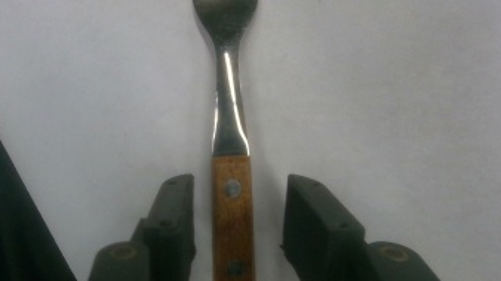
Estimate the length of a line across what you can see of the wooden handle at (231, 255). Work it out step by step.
Actual size ≈ 1.3 cm
Edges: (214, 256), (253, 255)
Size in pixels = √((253 - 214)² + (256 - 255)²) = 39 px
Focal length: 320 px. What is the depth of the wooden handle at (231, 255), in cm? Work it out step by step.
Depth = focal length · actual size / size in pixels = 320 · 1.3 / 39 = 10.7 cm
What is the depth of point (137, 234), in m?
0.077
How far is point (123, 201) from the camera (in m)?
0.123
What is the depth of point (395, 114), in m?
0.116
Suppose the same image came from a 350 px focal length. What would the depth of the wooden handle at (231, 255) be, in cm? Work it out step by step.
Depth = focal length · actual size / size in pixels = 350 · 1.3 / 39 = 11.7 cm
